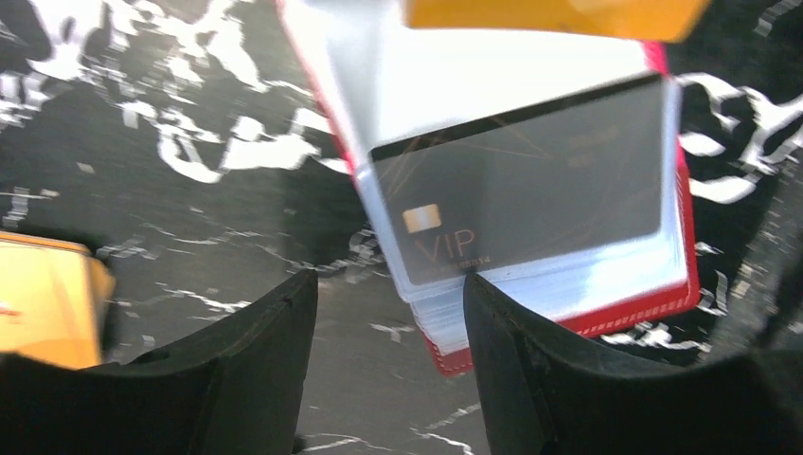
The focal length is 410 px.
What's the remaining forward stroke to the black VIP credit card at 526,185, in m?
0.012

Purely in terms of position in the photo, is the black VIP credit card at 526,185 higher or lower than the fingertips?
Higher

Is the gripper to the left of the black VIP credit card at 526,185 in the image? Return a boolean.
True

